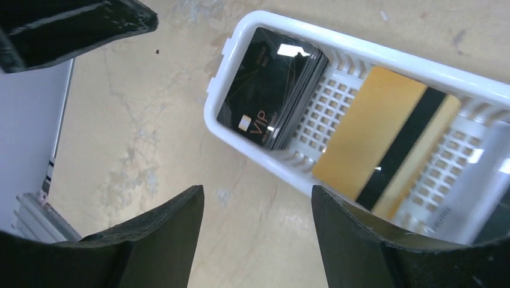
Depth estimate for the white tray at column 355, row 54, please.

That's 17.2 cm.

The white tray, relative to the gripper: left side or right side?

Right, no doubt.

